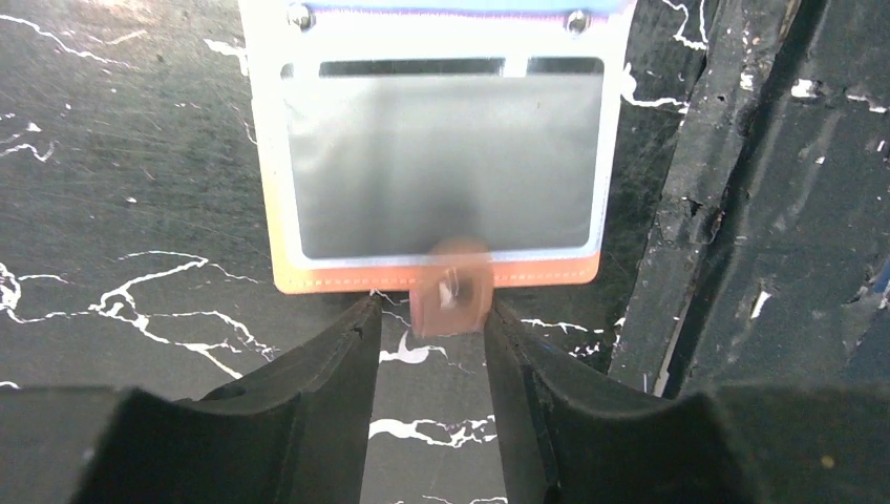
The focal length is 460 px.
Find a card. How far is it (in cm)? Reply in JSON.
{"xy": [437, 105], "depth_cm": 12.5}
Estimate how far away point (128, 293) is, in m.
0.143
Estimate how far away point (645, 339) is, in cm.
17.9
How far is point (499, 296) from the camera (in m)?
0.155
